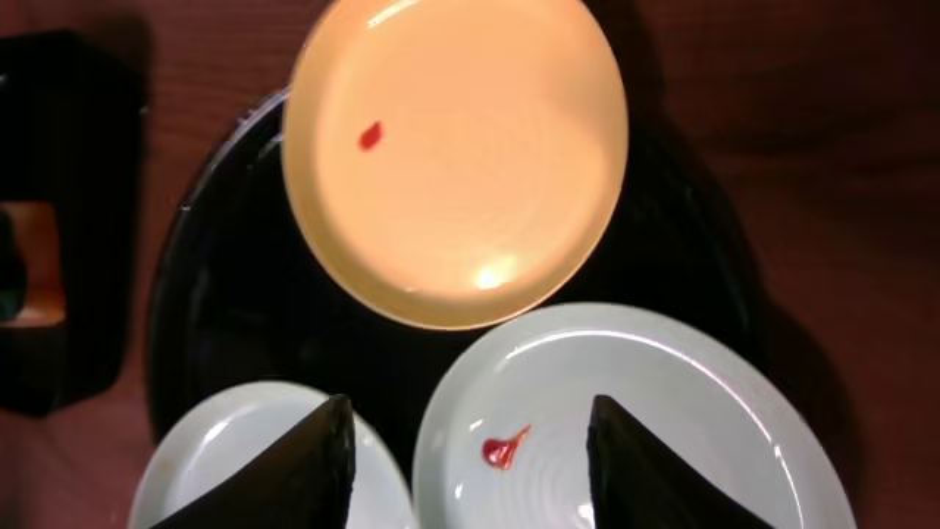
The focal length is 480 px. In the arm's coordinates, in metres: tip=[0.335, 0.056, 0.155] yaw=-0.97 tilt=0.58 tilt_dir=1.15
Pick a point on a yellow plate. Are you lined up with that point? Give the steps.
Yellow plate: pixel (456, 116)
Where the gripper would land: (562, 352)
Offset right in the image ≈ -0.054 m
Offset up in the image ≈ 0.119 m
Image right, in the arm's axes = (cos(yaw), sin(yaw)) = (cos(-0.97), sin(-0.97)) = (0.565, -0.825)
Image up, in the arm's axes = (-sin(yaw), cos(yaw)) = (0.825, 0.565)
Move = offset right × image right + offset up × image up = -0.054 × (0.565, -0.825) + 0.119 × (0.825, 0.565) = (0.068, 0.112) m
Goal = tip + move = (0.335, 0.056) + (0.068, 0.112) = (0.403, 0.168) m
Distance to move = √(0.068² + 0.112²) = 0.131 m
Lined up (within 0.02 m)? 0.131 ≥ 0.02, so no
